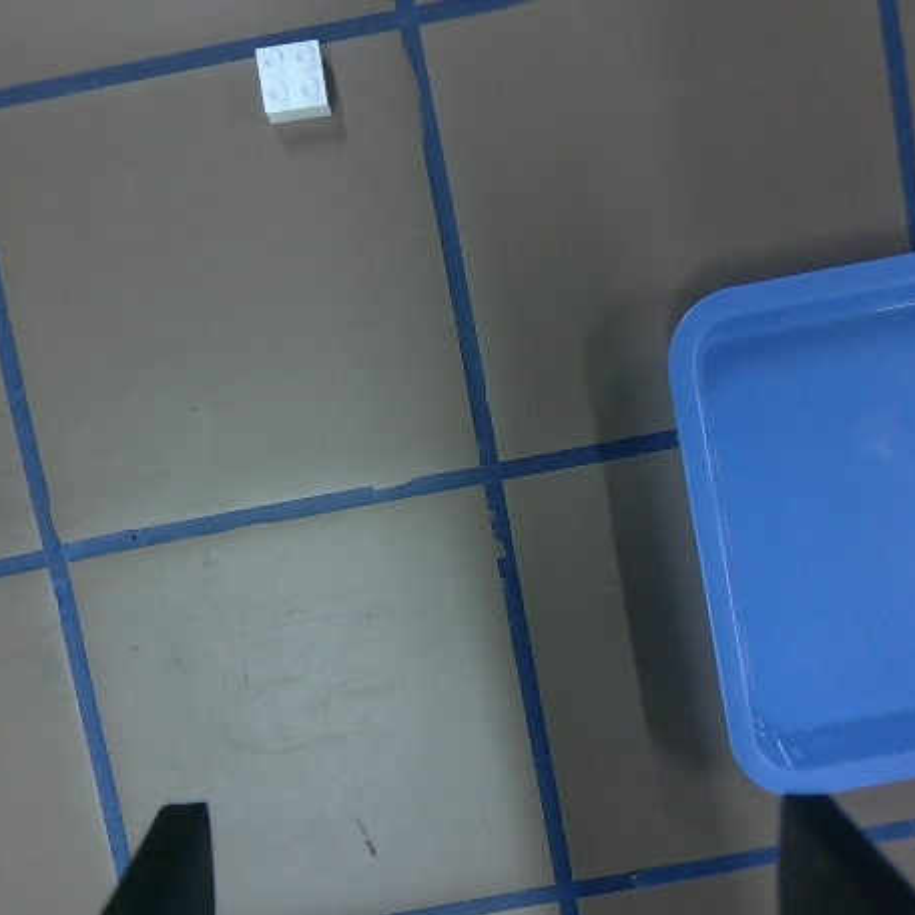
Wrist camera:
The depth at the white block is 45.5 cm.
Relative to the end effector, the white block falls on the left.
